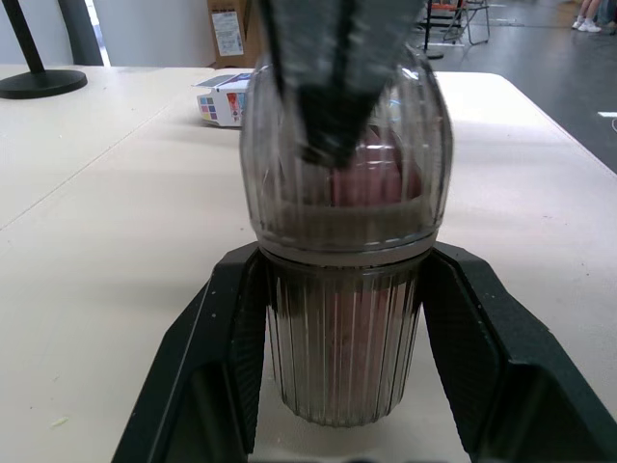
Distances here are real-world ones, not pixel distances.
The point at (362, 299) and the point at (360, 169) sit about 2.8 centimetres from each other.
In the depth comparison of the point at (360, 169) and the point at (543, 194), the closer one is the point at (360, 169).
The camera sees the point at (280, 360) at a depth of 10.3 centimetres.
In this image, the depth of the point at (314, 314) is roughly 8.4 centimetres.
